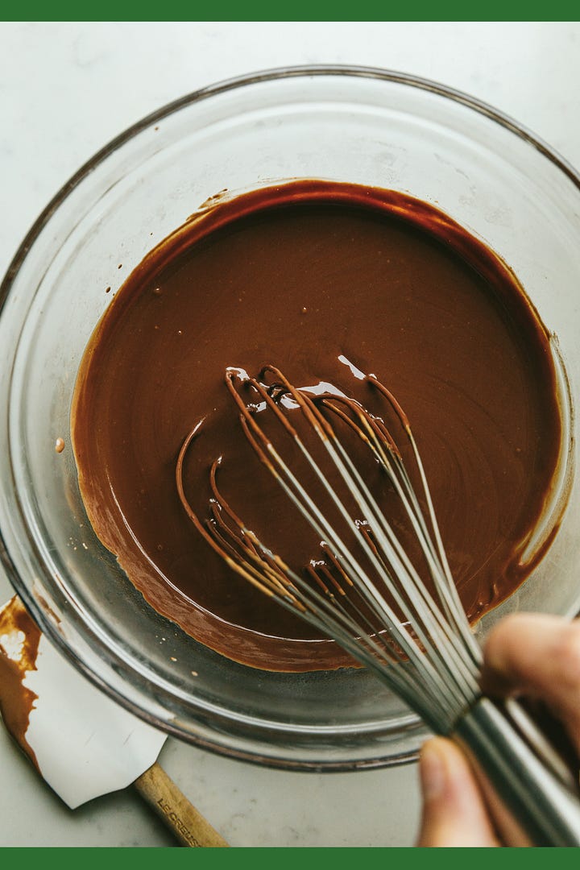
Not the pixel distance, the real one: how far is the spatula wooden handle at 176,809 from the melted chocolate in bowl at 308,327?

17.9 centimetres

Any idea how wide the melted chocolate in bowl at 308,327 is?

17.4 centimetres

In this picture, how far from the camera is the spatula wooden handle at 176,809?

39.1 centimetres

